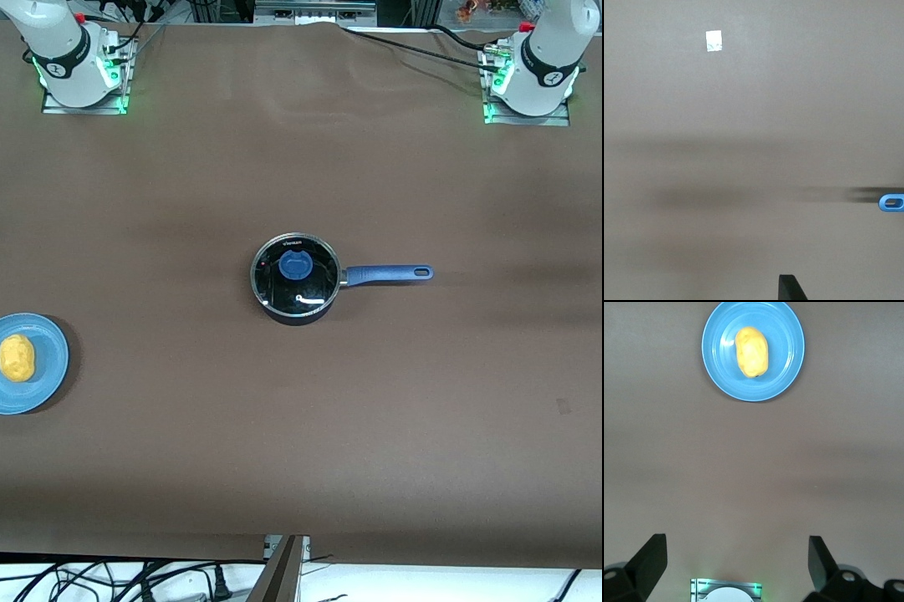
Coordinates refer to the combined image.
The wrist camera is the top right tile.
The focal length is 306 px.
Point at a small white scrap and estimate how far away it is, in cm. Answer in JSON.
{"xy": [713, 41], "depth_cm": 49.4}
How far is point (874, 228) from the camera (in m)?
0.581
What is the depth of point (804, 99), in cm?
51.9
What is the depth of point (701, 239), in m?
0.584
